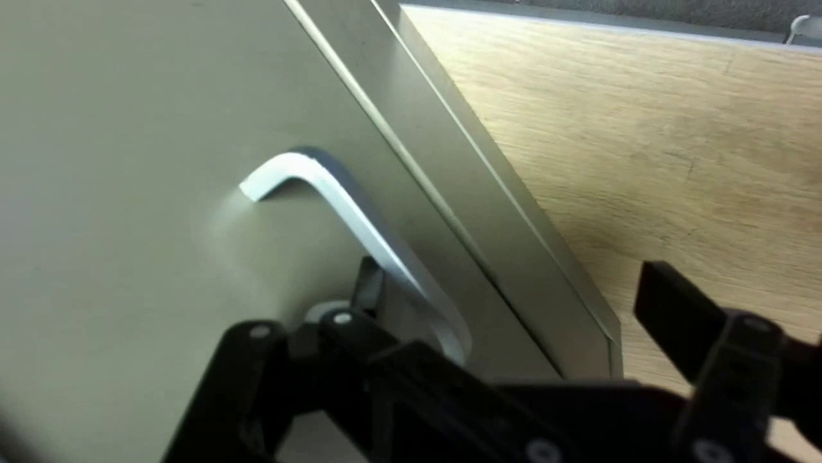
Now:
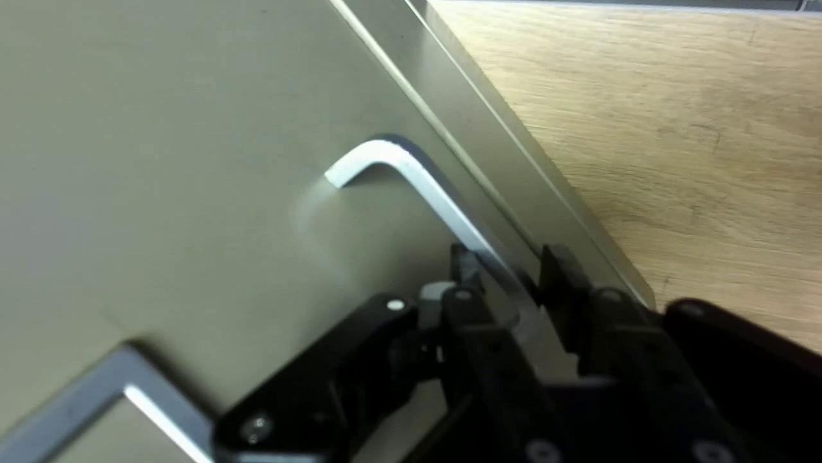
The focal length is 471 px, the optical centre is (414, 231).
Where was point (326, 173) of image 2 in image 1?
[241, 185]
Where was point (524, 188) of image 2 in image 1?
[484, 208]
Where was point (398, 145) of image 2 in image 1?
[315, 160]
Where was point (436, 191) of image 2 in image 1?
[352, 216]
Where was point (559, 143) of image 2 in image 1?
[529, 163]
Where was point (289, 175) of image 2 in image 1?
[188, 188]
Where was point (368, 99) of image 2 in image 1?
[308, 107]
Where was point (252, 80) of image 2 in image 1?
[158, 79]
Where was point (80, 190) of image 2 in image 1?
out of view
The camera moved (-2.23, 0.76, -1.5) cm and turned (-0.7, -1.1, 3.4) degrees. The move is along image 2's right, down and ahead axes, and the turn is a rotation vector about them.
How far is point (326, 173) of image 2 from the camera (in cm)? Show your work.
In image 1: (241, 185)
Lens distortion: small
Without the rotation = (241, 185) rotated by (0.7, 1.1, -3.4) degrees = (248, 190)
Shift in x = 248 - 326 = -78 px
Pixels from centre = 248 - 414 = -166 px
Depth = (focal length * move right - pixels from centre * move ahead) / shift = (471 * (-2.23) - (-166) * (-1.5)) / (-78) = (-1050.33 - 249) / (-78) = -1299.33 / (-78) = 16.7 cm
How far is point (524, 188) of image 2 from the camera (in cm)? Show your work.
In image 1: (484, 208)
Lens distortion: small
Without the rotation = (484, 208) rotated by (0.7, 1.1, -3.4) degrees = (492, 198)
Shift in x = 492 - 524 = -32 px
Pixels from centre = 492 - 414 = 78 px
Depth = (focal length * move right - pixels from centre * move ahead) / shift = (471 * (-2.23) - 78 * (-1.5)) / (-32) = (-1050.33 - (-117)) / (-32) = -933.33 / (-32) = 29.2 cm
